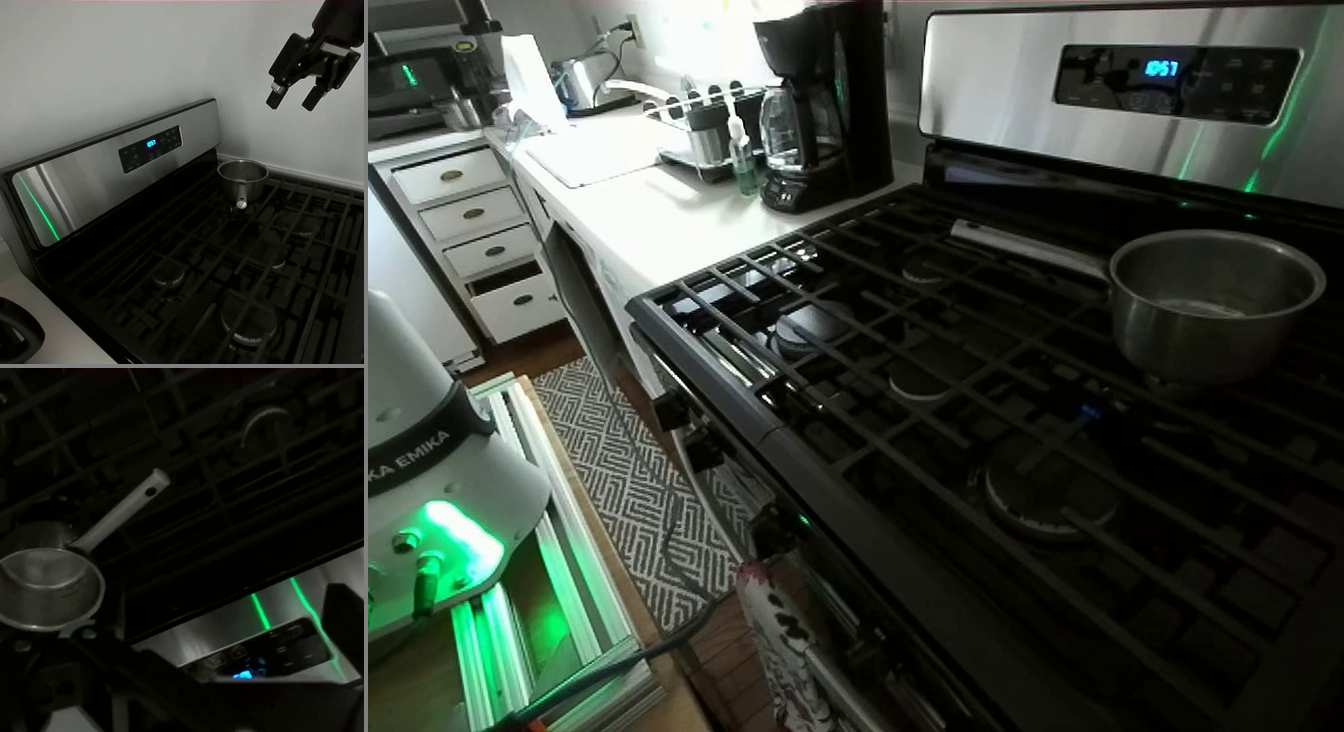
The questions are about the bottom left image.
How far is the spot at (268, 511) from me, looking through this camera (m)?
0.59 m.
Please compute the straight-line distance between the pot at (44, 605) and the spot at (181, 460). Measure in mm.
293 mm.
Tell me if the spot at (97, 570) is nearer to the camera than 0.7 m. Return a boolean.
True
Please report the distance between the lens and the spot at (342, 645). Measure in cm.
15 cm.
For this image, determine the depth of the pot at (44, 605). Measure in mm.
544 mm.
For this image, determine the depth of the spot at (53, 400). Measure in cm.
41 cm.
